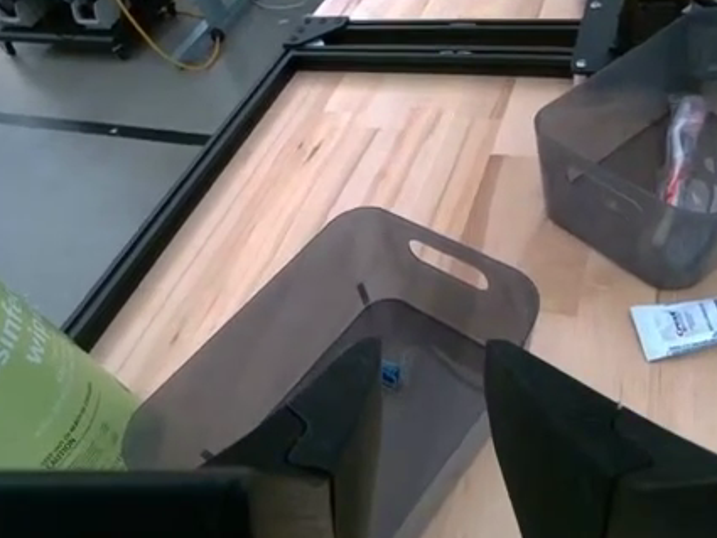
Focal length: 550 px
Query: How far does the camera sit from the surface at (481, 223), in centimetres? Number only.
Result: 41.9
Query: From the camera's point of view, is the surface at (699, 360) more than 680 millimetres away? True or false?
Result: False
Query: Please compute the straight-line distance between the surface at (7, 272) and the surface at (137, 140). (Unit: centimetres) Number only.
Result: 70.6
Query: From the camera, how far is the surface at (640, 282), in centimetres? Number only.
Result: 35.4
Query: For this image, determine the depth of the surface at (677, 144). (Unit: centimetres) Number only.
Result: 39.8
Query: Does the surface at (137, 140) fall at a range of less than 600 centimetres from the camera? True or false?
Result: True
